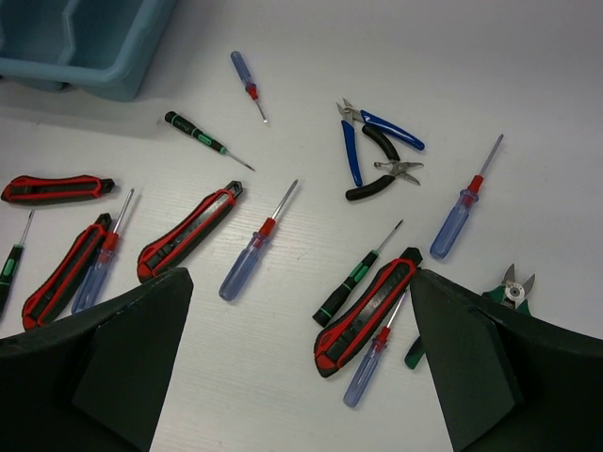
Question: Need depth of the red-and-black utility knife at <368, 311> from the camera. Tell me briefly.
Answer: The red-and-black utility knife at <368, 311> sits about 371 mm away.

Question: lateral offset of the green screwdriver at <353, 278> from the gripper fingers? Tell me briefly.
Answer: About 57 mm to the right, I think.

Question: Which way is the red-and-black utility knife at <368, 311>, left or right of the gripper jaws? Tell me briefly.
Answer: Right, judging by the image.

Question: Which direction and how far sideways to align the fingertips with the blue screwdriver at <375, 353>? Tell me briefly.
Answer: 75 mm to the right.

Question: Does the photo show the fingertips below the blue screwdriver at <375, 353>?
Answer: No.

